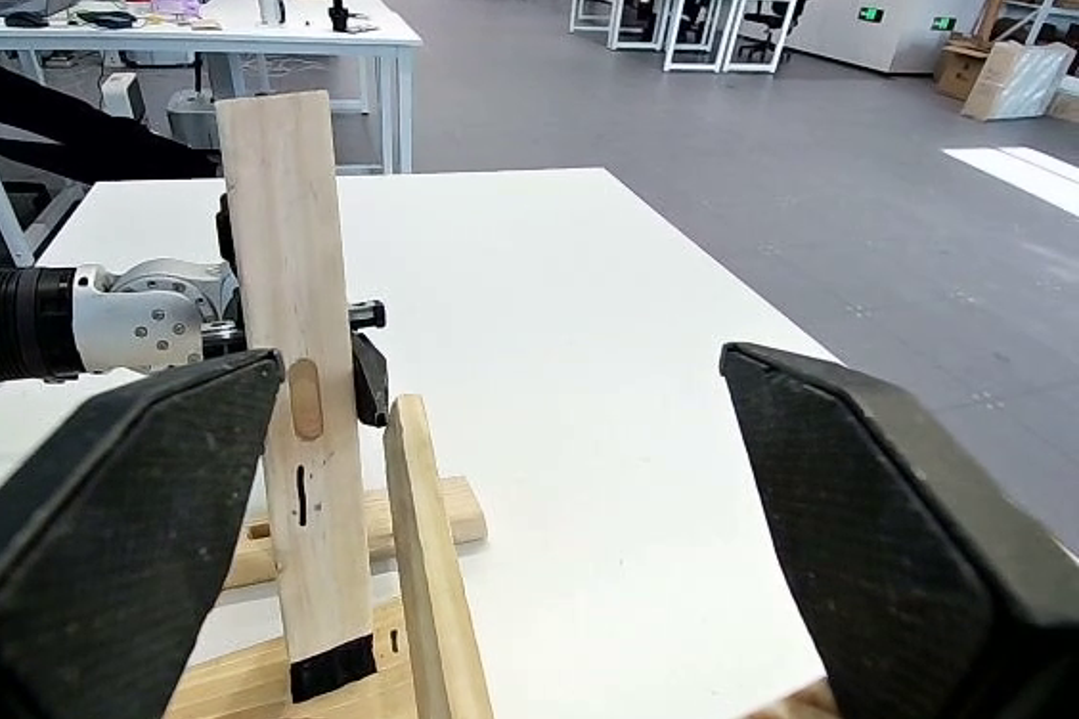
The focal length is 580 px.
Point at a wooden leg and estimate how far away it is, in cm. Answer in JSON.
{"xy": [278, 148], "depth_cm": 19.8}
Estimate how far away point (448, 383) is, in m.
0.46
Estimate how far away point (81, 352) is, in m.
0.30
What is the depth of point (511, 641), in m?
0.29
